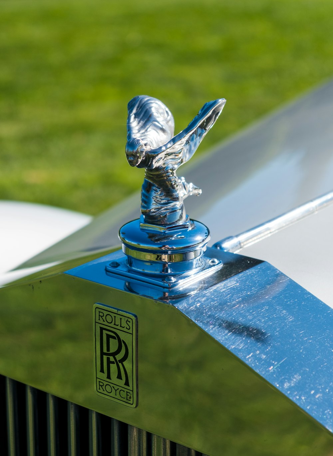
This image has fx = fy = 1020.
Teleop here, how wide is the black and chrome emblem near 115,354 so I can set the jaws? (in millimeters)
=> About 33 millimeters, judging by the image.
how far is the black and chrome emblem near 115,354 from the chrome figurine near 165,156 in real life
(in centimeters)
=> Best guess: 16.7 centimeters.
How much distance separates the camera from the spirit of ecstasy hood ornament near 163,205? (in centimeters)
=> The spirit of ecstasy hood ornament near 163,205 sits about 83.4 centimeters away.
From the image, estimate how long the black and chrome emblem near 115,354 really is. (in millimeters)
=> Roughly 79 millimeters at its longest.
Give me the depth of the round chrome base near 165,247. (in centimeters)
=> Depth: 81.9 centimeters.
